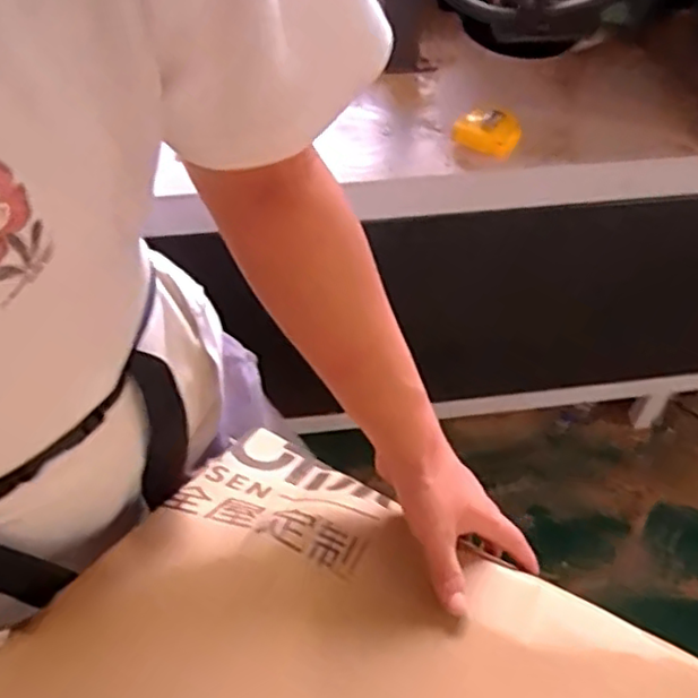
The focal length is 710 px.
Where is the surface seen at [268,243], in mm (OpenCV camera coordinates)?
(-49, -67, 463)

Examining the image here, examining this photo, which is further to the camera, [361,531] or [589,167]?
[589,167]

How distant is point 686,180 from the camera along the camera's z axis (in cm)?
88.2

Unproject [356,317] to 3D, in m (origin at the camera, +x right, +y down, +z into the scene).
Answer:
(0.008, -0.022, 0.485)

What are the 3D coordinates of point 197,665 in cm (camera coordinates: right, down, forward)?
(-9.4, 20.3, 47.9)

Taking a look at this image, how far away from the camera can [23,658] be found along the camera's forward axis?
1.452 ft

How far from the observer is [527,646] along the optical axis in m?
0.515

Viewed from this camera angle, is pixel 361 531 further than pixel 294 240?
Yes

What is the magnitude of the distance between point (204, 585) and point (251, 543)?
4.7 cm

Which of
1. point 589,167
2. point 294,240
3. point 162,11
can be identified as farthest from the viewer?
point 589,167

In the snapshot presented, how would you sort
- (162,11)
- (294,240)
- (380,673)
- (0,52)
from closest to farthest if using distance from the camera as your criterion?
1. (0,52)
2. (162,11)
3. (294,240)
4. (380,673)

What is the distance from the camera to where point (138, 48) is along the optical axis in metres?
0.262

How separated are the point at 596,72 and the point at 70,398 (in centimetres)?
85.6

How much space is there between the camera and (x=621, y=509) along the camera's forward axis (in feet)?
4.653

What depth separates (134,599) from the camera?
1.567ft

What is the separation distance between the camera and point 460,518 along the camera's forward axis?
0.530m

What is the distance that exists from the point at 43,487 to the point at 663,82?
2.991ft

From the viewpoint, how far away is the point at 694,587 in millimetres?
1334

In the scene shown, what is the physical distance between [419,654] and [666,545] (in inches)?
41.57

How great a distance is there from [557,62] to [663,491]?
3.023ft

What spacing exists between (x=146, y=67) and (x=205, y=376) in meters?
0.375

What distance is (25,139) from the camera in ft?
0.822
